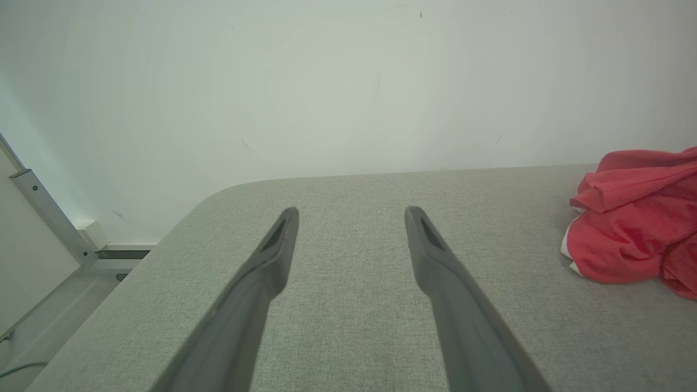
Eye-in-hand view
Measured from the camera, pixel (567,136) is 562 mm away.
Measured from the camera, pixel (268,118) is 587 mm away.
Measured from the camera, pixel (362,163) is 624 mm away.
